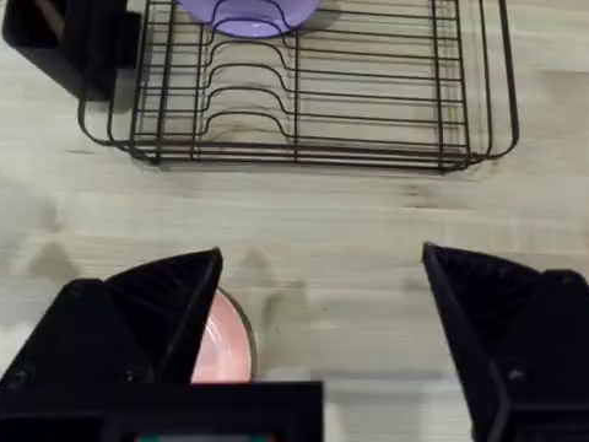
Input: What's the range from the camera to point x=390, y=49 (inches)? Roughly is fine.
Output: 21 inches
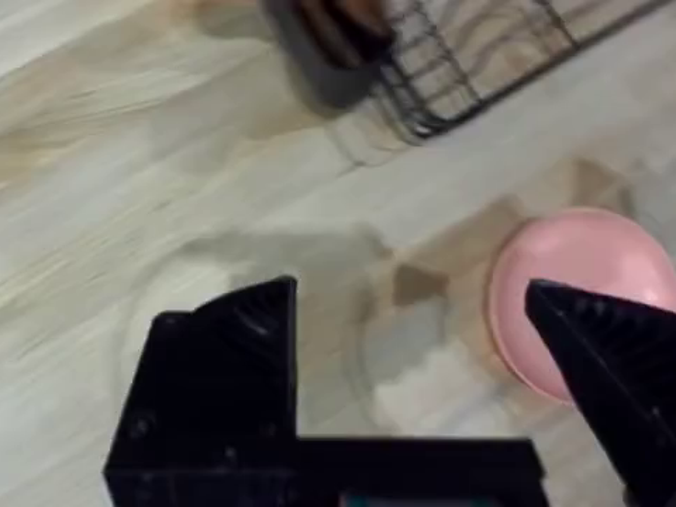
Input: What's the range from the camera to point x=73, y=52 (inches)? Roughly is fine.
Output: 18 inches
